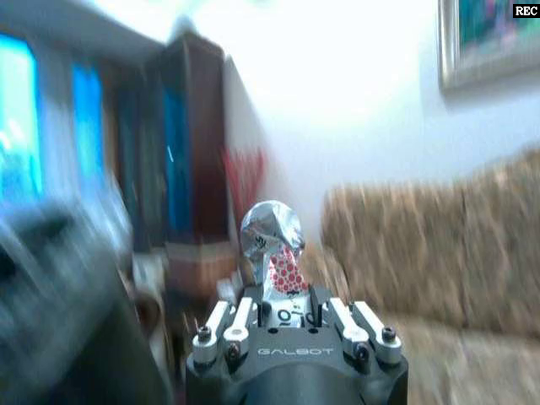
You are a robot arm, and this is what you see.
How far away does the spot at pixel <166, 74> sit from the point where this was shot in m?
Maybe 2.08m.
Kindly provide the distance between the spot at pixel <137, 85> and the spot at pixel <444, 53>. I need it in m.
About 2.31m apart.
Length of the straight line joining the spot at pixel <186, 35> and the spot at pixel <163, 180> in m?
approx 0.83m
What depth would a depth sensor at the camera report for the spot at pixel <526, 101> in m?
Estimated at 1.02m.
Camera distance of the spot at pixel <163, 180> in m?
That's 2.19m.
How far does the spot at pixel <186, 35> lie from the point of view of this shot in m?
Maybe 1.90m.
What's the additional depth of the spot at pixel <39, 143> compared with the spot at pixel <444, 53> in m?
Around 1.28m, I think.
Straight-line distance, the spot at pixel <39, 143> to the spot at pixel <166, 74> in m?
Just about 1.39m.
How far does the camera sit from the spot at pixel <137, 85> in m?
2.40m.
